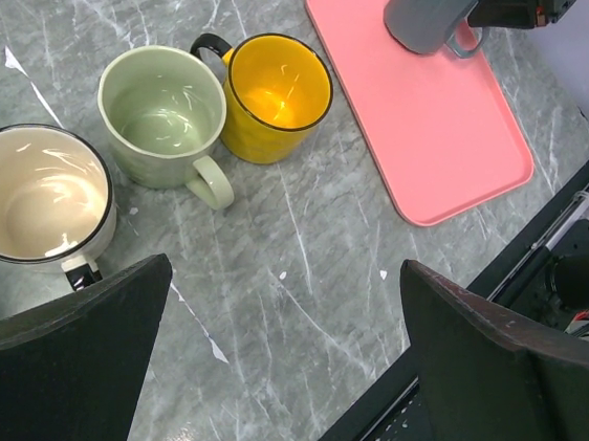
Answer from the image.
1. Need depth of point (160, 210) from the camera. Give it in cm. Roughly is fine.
36 cm
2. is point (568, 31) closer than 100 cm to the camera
Yep
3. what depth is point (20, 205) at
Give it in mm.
318 mm
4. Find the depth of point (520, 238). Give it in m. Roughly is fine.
0.49 m
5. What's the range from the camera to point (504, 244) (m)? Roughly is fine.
0.48 m
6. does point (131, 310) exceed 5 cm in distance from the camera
Yep
